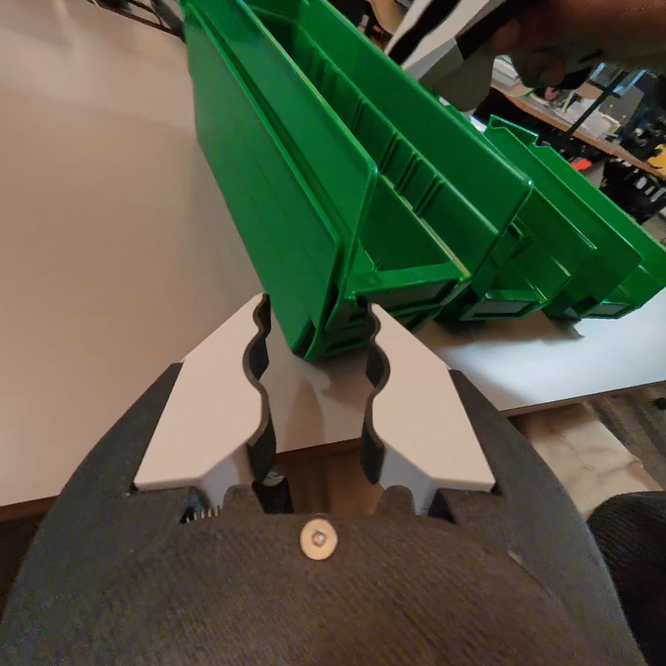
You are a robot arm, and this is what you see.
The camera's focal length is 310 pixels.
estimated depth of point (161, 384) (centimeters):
8.4
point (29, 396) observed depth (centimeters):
13.7
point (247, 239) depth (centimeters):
23.0
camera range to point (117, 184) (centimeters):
22.9
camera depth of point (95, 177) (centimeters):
22.4
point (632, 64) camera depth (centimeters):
20.3
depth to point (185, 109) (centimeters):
32.5
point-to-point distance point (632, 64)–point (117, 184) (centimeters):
36.5
